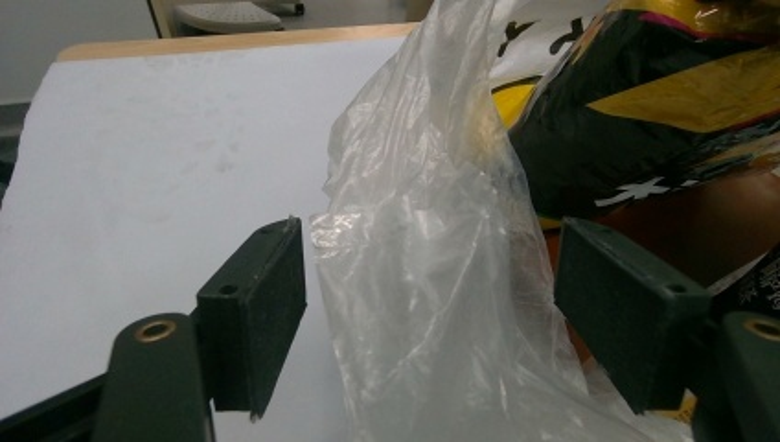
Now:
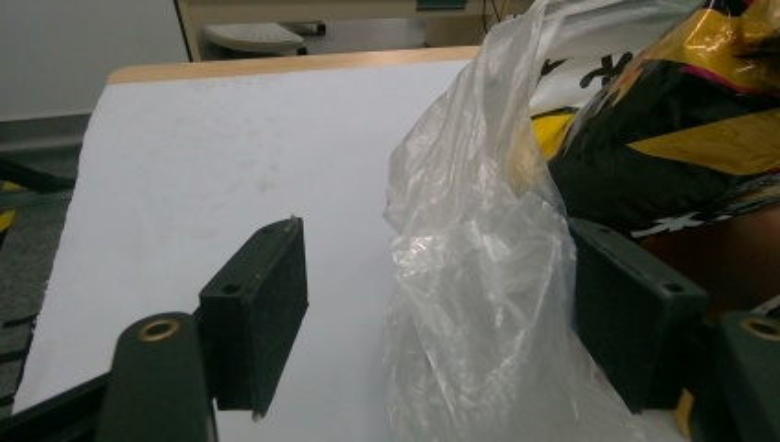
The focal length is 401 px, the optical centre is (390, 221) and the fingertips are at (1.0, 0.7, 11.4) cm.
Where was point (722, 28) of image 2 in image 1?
out of view
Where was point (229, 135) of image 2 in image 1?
[186, 114]
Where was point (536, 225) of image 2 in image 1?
[470, 198]
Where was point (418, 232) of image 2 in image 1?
[345, 209]
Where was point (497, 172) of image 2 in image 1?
[440, 141]
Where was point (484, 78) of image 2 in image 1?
[436, 38]
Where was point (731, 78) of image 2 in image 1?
[692, 24]
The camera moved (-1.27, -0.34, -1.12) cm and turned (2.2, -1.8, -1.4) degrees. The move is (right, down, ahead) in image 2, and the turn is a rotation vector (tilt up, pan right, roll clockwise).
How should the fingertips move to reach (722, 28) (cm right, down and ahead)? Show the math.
Same point in image 1: out of view, so can't triangulate
Depth ≈ 11.7 cm
Right of the camera = (x − centre x) × depth / focal length = (722 − 390) × 11.7 / 401 = 9.7 cm
Down from the camera = (y − centre y) × depth / focal length = (28 − 221) × 11.7 / 401 = -5.6 cm
From the fingertips = (right, down, depth) − fingertips = (9.7, -5.6, 11.7) − (1.0, 0.7, 11.4) = (8.7, -6.3, 0.3) cm
Between the fingers? no
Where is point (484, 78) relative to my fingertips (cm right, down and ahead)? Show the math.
Same point in image 1: (436, 38)
Lens distortion: small
Without the rotation = (436, 38) rotated by (-2.2, 1.8, 1.4) degrees = (452, 57)
Shift in x = 452 − 484 = -32 px
Pixels from centre = 452 − 390 = 62 px
Depth = (focal length × move right − pixels from centre × move ahead) / shift = (401 × (-1.27) − 62 × (-1.12)) / (-32) = (-509.27 − (-69.44)) / (-32) = -439.83 / (-32) = 13.7 cm
Right of the camera = (x − centre x) × depth / focal length = (484 − 390) × 13.7 / 401 = 3.2 cm
Down from the camera = (y − centre y) × depth / focal length = (78 − 221) × 13.7 / 401 = -4.9 cm
From the fingertips = (right, down, depth) − fingertips = (3.2, -4.9, 13.7) − (1.0, 0.7, 11.4) = (2.2, -5.6, 2.3) cm
Between the fingers? no
